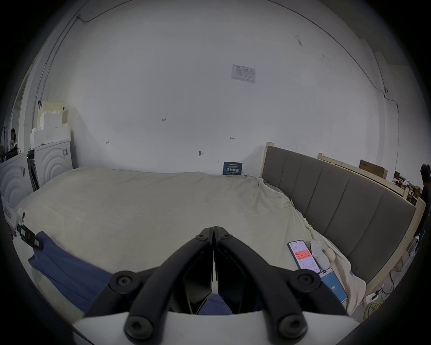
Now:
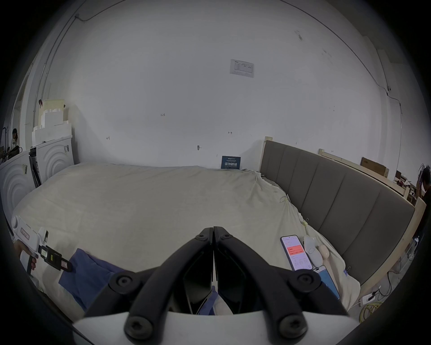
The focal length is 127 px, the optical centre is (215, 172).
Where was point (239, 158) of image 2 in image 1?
[241, 164]
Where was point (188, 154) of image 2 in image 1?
[190, 160]
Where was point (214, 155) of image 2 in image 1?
[216, 161]
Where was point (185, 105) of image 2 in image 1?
[186, 110]
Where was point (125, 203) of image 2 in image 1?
[127, 210]
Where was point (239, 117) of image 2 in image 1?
[241, 123]
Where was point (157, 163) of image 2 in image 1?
[158, 169]
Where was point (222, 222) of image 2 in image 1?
[229, 229]
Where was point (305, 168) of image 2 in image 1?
[308, 173]
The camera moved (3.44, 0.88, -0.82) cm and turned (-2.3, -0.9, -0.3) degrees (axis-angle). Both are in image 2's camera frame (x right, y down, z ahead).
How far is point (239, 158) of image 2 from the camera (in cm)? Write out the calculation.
Same point in image 1: (241, 164)
Lens distortion: small
With the camera's turn undone = (241, 164) rotated by (2.3, 0.9, 0.3) degrees = (243, 159)
Shift in x = 243 - 239 = 4 px, too small to triangulate
Depth by eye ≈ 117.9 cm
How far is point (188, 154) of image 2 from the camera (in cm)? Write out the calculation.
Same point in image 1: (190, 160)
Lens distortion: small
With the camera's turn undone = (190, 160) rotated by (2.3, 0.9, 0.3) degrees = (192, 155)
Shift in x = 192 - 188 = 4 px, too small to triangulate
Depth by eye ≈ 112.7 cm
